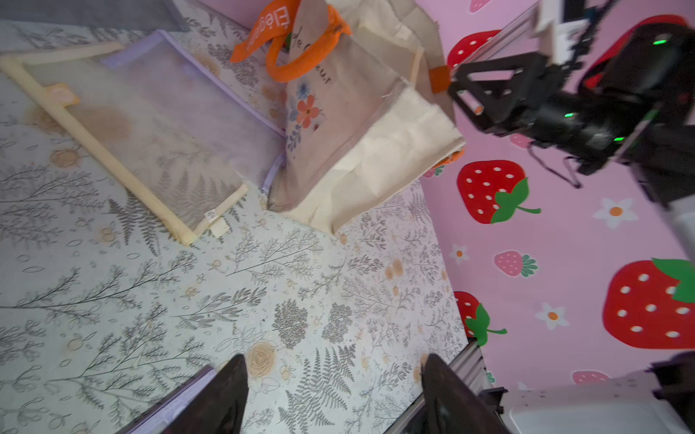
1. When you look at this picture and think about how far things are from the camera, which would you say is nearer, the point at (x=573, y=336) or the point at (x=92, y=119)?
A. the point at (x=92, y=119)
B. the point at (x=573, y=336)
A.
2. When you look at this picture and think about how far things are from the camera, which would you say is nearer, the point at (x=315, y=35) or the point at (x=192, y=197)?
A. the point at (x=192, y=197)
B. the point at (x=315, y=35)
B.
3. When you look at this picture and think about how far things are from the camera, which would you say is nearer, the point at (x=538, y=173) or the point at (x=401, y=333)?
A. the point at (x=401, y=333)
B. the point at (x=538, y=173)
A.
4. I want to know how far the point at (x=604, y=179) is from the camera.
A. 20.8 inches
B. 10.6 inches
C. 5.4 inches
A.
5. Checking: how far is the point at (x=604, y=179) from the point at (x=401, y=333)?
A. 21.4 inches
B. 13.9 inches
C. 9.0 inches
A.
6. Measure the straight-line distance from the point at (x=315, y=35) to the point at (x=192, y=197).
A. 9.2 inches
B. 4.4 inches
A.
